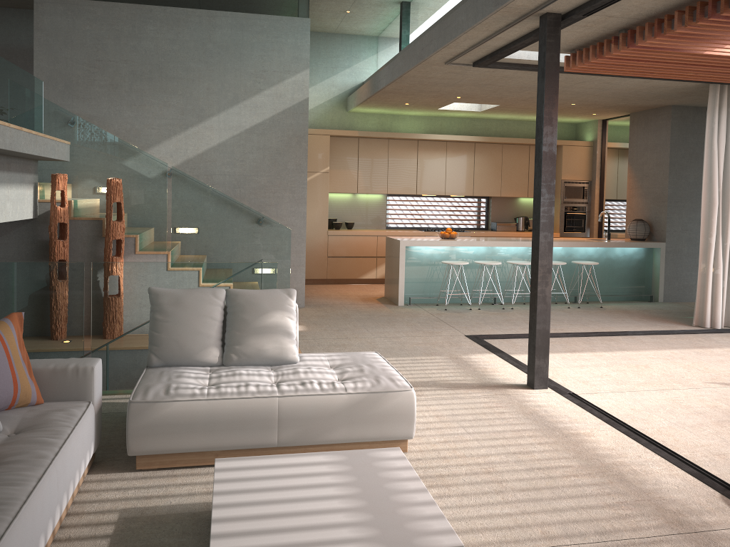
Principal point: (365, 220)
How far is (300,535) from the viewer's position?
2.32 m

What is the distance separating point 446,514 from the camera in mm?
2989

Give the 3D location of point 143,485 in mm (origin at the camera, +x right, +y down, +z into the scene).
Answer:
(-1129, 1351, 3213)

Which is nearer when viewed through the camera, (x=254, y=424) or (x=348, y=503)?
(x=348, y=503)

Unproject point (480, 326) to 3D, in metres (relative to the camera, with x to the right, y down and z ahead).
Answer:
(1.35, 1.24, 7.37)

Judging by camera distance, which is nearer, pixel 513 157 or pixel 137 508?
pixel 137 508

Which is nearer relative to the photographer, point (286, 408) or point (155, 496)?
point (155, 496)

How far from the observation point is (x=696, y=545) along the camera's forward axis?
109 inches

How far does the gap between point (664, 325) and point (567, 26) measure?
4289mm

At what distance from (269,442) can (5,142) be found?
294 centimetres

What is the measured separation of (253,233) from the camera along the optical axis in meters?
6.86

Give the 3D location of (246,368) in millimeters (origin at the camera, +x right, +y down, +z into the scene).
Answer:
(-753, 940, 3999)

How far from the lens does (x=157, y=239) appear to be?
6649mm

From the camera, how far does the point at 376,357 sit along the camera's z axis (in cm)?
432

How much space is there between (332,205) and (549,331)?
6.50 meters

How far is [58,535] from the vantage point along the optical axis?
2727mm

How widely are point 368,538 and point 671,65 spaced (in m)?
5.23

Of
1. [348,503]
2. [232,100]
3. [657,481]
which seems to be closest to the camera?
[348,503]

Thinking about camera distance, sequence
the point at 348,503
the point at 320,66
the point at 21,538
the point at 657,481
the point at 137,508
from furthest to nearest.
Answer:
1. the point at 320,66
2. the point at 657,481
3. the point at 137,508
4. the point at 348,503
5. the point at 21,538

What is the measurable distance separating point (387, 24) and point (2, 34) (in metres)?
6.06

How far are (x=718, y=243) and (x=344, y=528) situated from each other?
680 cm

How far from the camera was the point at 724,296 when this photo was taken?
24.9 feet

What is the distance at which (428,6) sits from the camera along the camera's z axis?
8218mm
